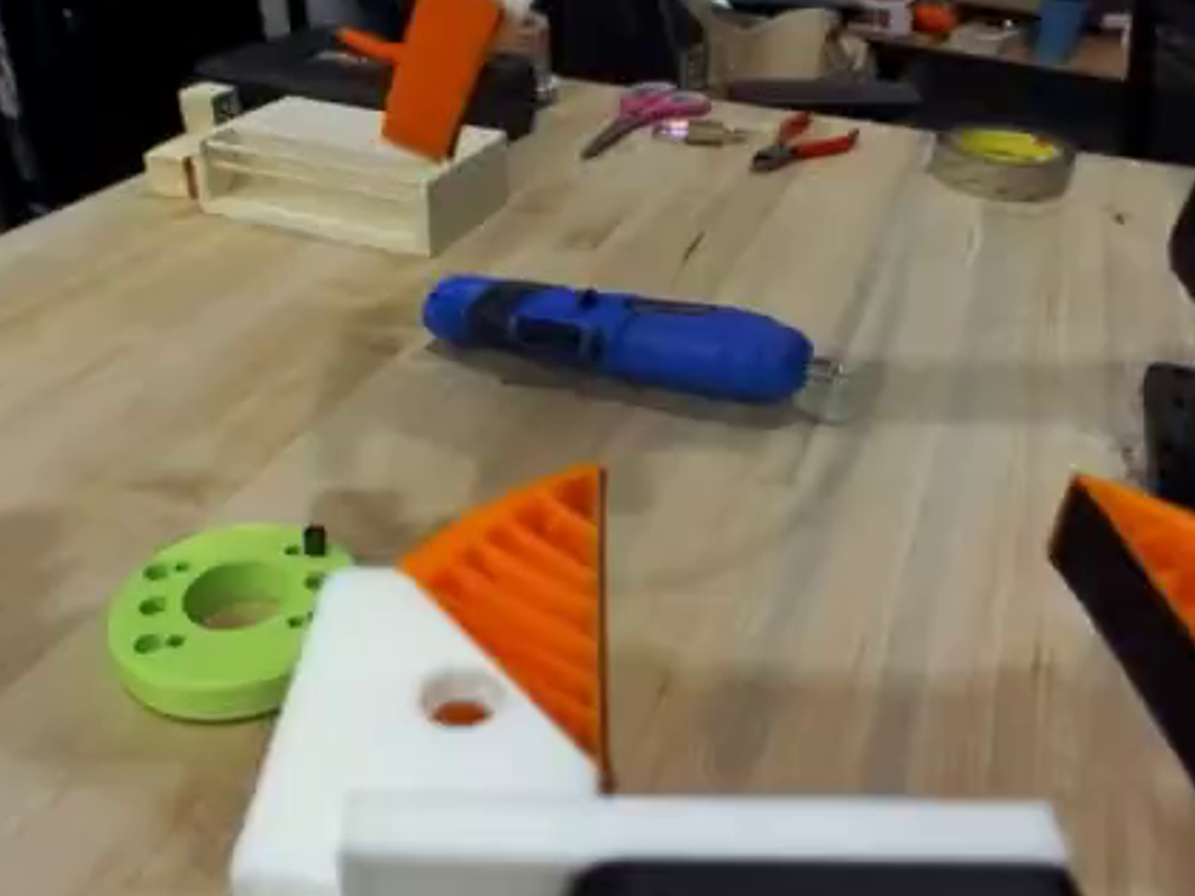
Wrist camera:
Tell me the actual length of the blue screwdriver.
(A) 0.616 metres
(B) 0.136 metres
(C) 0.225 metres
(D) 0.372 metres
(C) 0.225 metres

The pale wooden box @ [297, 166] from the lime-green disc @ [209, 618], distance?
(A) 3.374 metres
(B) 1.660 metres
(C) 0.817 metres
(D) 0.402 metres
(D) 0.402 metres

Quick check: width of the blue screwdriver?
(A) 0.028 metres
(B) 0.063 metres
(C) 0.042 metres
(C) 0.042 metres

